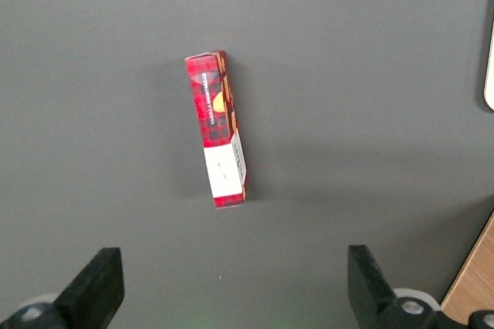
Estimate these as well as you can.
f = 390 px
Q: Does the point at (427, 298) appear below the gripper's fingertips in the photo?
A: yes
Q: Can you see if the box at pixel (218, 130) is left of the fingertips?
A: yes
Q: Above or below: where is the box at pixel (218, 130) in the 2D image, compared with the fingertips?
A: above
